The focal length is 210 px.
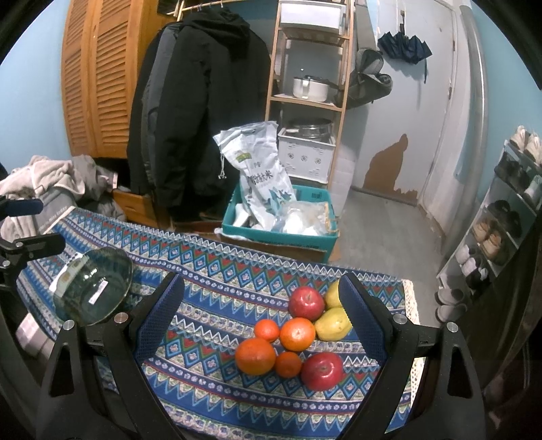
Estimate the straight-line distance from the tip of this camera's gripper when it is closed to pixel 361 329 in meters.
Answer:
0.07

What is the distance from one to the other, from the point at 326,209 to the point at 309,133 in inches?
16.73

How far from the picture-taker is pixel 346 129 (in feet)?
3.15

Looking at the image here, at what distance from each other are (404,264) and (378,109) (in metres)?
1.09

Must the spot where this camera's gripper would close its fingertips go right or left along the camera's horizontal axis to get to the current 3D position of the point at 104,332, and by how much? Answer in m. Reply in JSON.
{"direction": "left", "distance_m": 0.063}

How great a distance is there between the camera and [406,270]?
3.104 feet

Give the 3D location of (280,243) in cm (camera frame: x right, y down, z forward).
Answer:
(5.4, 7.3, 61.9)

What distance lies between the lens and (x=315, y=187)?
83.7 centimetres

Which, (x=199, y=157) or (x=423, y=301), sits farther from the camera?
(x=423, y=301)

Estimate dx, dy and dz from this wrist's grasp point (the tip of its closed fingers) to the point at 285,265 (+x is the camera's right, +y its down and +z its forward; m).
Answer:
(0.051, 0.069, 0.335)

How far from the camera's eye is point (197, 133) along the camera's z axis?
63.9 cm

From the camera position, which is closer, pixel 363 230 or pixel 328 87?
pixel 328 87

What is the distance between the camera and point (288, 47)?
0.77 metres

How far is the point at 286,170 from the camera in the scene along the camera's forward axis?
2.694 ft

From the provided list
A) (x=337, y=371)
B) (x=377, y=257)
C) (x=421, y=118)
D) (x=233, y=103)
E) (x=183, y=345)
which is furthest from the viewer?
(x=421, y=118)

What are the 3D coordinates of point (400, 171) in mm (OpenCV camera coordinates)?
(1148, -391, 1425)

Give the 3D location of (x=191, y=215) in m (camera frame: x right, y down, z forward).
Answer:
(-0.359, -0.018, 1.017)

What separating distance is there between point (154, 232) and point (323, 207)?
47.9cm

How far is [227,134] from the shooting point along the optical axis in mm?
584

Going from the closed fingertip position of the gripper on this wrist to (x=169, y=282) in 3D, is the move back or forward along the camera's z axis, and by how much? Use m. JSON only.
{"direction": "back", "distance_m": 0.031}

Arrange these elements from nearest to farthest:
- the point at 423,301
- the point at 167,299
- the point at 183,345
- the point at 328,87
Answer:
the point at 167,299 → the point at 183,345 → the point at 328,87 → the point at 423,301

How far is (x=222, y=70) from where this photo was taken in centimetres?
56.2

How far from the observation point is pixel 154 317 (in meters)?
0.08

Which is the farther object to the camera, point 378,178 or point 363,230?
point 378,178

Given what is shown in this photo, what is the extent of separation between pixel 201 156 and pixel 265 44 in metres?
0.66

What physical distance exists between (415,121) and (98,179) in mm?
2117

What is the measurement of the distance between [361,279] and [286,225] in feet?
0.94
